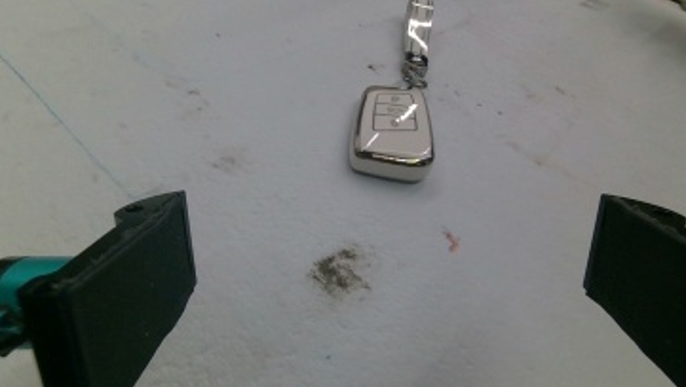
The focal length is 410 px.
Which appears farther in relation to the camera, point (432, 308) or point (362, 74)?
point (362, 74)

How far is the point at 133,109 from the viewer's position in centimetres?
20.3

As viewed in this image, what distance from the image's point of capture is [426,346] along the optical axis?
5.95 inches

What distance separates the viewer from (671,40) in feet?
1.425

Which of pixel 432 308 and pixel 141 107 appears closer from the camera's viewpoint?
pixel 432 308

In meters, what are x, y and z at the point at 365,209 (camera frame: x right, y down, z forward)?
(0.010, 0.007, 0.189)

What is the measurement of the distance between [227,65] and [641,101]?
0.315m

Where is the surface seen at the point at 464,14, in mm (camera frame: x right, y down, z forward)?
(108, -160, 363)

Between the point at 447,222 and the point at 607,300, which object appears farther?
the point at 447,222

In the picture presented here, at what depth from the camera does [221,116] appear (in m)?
0.212

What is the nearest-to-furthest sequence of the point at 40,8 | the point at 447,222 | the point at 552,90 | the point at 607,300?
the point at 607,300 → the point at 447,222 → the point at 40,8 → the point at 552,90

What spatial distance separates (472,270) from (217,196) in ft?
0.374

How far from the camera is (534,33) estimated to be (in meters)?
0.368

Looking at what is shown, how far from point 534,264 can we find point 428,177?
0.065m

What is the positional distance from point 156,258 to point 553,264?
175mm

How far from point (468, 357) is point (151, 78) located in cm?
20.4

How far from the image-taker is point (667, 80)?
359 millimetres

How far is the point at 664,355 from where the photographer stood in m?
0.076

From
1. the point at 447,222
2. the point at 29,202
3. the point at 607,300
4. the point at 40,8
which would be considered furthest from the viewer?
the point at 40,8

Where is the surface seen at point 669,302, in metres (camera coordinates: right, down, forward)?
(0.060, 0.020, 0.075)

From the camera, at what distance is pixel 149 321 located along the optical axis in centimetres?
7.2

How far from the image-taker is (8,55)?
210mm

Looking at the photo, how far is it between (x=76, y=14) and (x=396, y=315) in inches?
10.03
